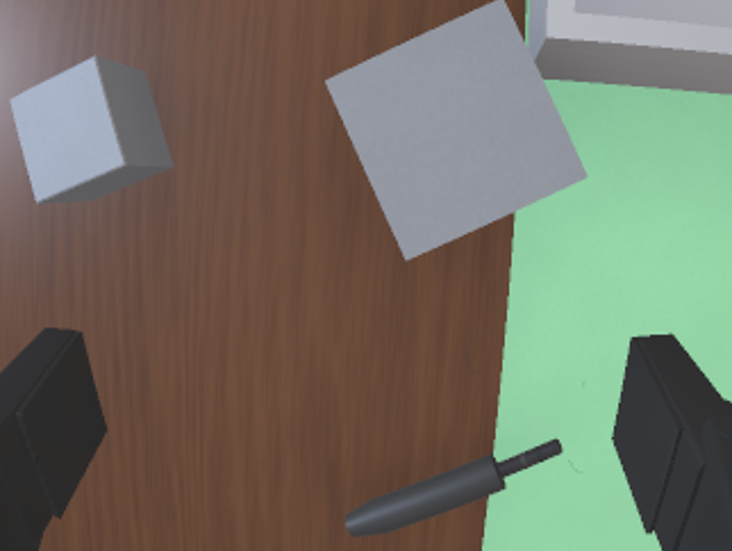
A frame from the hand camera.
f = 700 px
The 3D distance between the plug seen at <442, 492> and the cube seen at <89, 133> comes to 0.100 m.
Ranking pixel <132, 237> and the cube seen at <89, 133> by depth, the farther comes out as pixel <132, 237>.
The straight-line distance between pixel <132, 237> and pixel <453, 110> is 0.082 m.
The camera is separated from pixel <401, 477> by 0.150 m.
